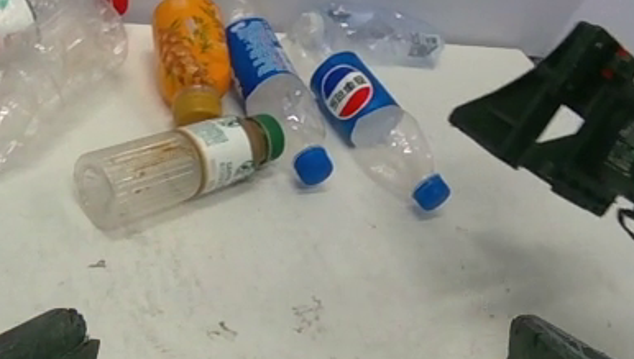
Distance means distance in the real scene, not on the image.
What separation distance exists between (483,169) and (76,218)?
0.419 m

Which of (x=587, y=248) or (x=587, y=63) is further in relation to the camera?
(x=587, y=248)

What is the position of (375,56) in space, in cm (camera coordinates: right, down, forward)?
(6.5, -13.5, 80.8)

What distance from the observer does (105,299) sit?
46.3cm

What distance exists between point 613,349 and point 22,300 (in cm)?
48.6

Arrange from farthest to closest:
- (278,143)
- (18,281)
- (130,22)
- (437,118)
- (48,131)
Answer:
(437,118), (130,22), (278,143), (48,131), (18,281)

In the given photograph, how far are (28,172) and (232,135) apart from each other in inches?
5.92

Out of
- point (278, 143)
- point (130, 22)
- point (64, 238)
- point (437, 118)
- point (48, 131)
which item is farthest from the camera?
point (437, 118)

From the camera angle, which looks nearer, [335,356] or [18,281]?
[18,281]

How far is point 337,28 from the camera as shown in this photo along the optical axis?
774 millimetres

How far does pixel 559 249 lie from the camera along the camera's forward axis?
68.9cm

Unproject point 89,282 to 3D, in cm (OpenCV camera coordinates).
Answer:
(-15.0, 6.9, 46.6)

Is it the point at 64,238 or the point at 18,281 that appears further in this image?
the point at 64,238

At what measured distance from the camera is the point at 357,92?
0.661m

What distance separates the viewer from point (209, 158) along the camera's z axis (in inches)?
20.81

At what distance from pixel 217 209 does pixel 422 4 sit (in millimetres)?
419

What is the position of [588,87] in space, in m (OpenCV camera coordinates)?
(0.174, -0.058, 0.459)

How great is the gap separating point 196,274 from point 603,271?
0.414 m

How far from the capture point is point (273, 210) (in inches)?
22.87

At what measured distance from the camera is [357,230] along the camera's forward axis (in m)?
0.601

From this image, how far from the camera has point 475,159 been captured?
74.8 centimetres

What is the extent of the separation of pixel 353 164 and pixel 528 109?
22.9cm

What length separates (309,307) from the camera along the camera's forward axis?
522 millimetres
